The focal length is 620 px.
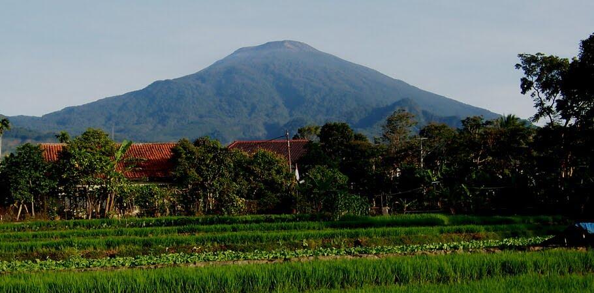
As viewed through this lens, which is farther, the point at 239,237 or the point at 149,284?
the point at 239,237

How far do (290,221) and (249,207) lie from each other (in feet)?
14.5

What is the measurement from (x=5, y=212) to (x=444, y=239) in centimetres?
1581

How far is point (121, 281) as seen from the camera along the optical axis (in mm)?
8031

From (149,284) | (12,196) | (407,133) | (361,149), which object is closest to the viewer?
(149,284)

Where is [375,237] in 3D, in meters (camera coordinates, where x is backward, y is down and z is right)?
(-15.53, 2.28, 1.95)

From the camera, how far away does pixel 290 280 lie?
337 inches

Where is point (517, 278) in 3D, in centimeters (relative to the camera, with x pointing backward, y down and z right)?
(-849, 181, 301)

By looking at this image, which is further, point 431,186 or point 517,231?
point 431,186

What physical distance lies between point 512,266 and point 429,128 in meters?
34.4

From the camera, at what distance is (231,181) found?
2391 centimetres

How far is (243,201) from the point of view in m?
23.6

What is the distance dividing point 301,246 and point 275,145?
1260 inches

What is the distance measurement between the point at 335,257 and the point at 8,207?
16493 mm

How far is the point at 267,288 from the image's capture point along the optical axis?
8.42 meters

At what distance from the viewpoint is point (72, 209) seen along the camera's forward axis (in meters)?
23.4

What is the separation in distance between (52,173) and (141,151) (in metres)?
7.80

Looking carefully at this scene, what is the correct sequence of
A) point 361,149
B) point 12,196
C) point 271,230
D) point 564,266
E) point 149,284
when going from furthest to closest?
point 361,149, point 12,196, point 271,230, point 564,266, point 149,284

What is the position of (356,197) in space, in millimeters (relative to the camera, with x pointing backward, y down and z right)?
(-21734, 1780, 2065)

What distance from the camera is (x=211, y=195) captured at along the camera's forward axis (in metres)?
24.0

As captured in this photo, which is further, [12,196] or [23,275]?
[12,196]

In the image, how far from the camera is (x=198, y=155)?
78.7 ft

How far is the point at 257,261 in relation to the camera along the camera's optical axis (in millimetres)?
10453
